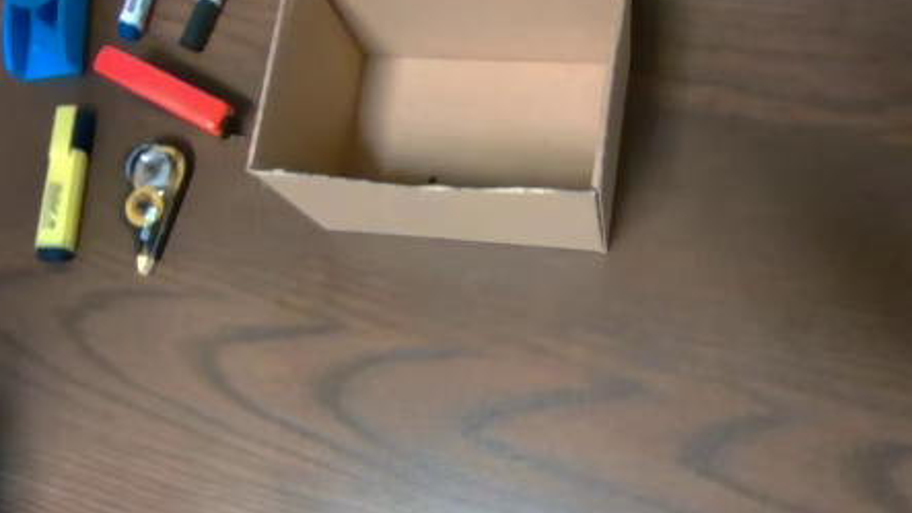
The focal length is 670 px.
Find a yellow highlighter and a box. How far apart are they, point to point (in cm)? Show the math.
Yellow highlighter: at (71, 132), depth ~ 48.0 cm
Box: at (441, 108), depth ~ 45.4 cm
Difference in the image plane ~ 27.3 cm
Depth difference = 48.0 - 45.4 = 2.6 cm
Straight-line distance = sqrt(difference in the image plane**2 + depth difference**2) = sqrt(27.3**2 + 2.6**2) = 27.4 cm
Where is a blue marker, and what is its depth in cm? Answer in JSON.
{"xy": [130, 21], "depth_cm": 49.0}
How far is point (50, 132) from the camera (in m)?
0.503
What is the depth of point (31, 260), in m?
0.487
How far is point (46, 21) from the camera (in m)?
0.497
